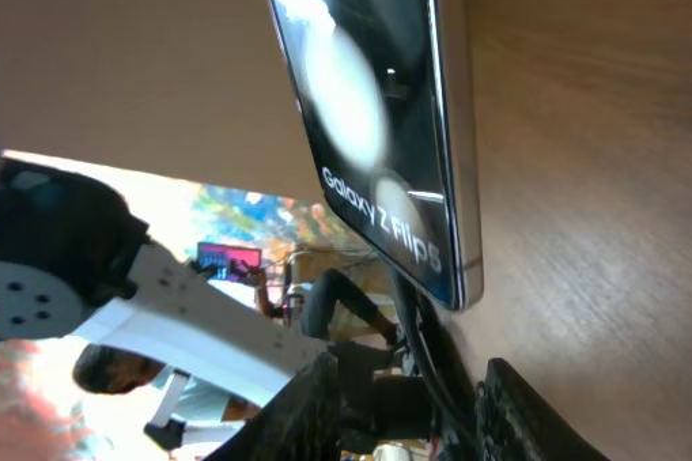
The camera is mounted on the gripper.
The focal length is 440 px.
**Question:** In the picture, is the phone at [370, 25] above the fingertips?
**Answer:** yes

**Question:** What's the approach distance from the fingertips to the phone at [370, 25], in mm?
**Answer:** 13 mm

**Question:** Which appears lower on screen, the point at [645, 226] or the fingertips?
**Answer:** the fingertips

